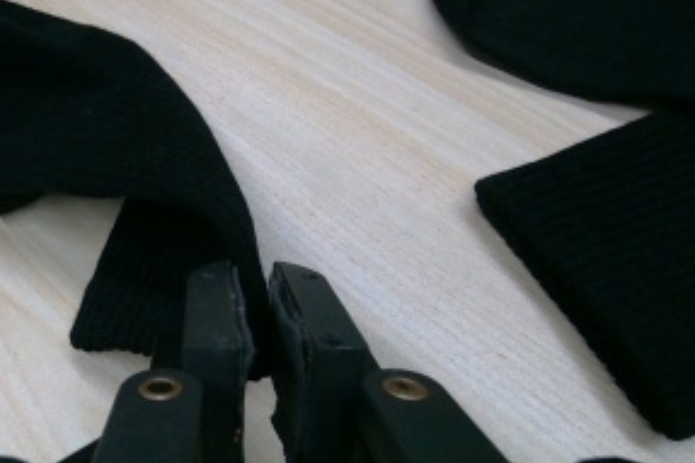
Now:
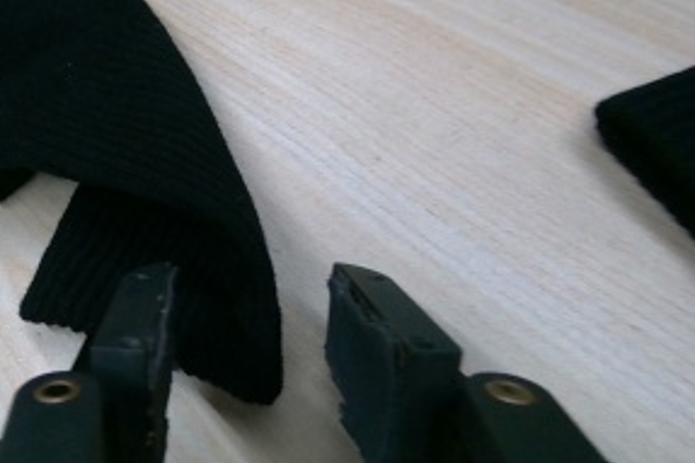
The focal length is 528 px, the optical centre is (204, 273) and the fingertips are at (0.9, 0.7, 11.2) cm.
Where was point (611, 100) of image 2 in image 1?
[487, 179]
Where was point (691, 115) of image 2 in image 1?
[540, 195]
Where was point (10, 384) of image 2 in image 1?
out of view
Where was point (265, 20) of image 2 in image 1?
[222, 91]
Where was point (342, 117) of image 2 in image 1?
[284, 178]
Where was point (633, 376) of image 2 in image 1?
[499, 393]
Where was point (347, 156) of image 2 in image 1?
[287, 211]
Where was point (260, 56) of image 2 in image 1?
[217, 122]
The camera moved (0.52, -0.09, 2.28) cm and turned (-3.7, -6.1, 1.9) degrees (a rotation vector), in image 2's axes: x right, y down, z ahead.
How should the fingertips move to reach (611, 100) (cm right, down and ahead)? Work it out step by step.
Same point in image 1: (487, 179)
Lens distortion: small
Without the rotation = (487, 179) rotated by (3.7, 6.1, -1.9) degrees = (565, 125)
Disparity in x = 565 − 611 = -46 px
Pixels from centre = 565 − 204 = 361 px
Depth = (focal length × move right − pixels from centre × move ahead) / disparity = (528 × 0.52 − 361 × 2.28) / (-46) = (274.56 − 823.08) / (-46) = -548.52 / (-46) = 11.9 cm
Right of the camera = (x − centre x) × depth / focal length = (611 − 204) × 11.9 / 528 = 9.2 cm
Down from the camera = (y − centre y) × depth / focal length = (100 − 273) × 11.9 / 528 = -3.9 cm
From the fingertips = (right, down, depth) − fingertips = (9.2, -3.9, 11.9) − (0.9, 0.7, 11.2) = (8.3, -4.6, 0.7) cm
Would the fingertips close on that exact spot? no
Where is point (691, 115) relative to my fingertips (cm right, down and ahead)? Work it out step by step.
Same point in image 1: (540, 195)
Lens distortion: small
Without the rotation = (540, 195) rotated by (3.7, 6.1, -1.9) degrees = (627, 139)
Disparity in x = 627 − 691 = -64 px
Pixels from centre = 627 − 204 = 423 px
Depth = (focal length × move right − pixels from centre × move ahead) / disparity = (528 × 0.52 − 423 × 2.28) / (-64) = (274.56 − 964.44) / (-64) = -689.88 / (-64) = 10.8 cm
Right of the camera = (x − centre x) × depth / focal length = (691 − 204) × 10.8 / 528 = 10.0 cm
Down from the camera = (y − centre y) × depth / focal length = (115 − 273) × 10.8 / 528 = -3.2 cm
From the fingertips = (right, down, depth) − fingertips = (10.0, -3.2, 10.8) − (0.9, 0.7, 11.2) = (9.1, -3.9, -0.4) cm
Would the fingertips close on that exact spot? no
